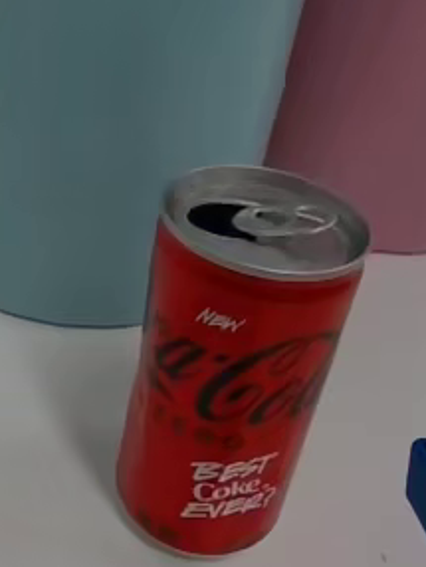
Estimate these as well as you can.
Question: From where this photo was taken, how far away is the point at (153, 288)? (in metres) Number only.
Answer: 0.196

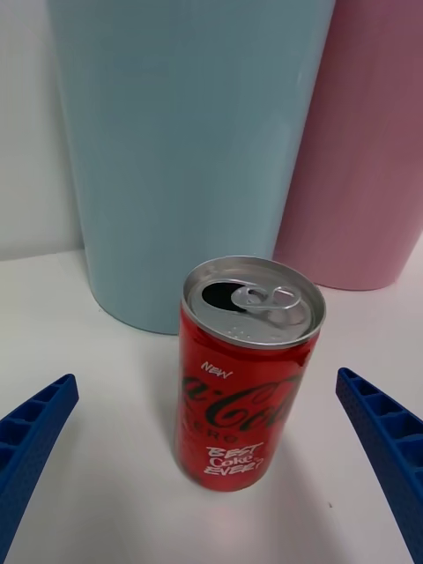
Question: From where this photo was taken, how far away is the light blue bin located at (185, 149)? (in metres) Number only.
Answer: 0.177

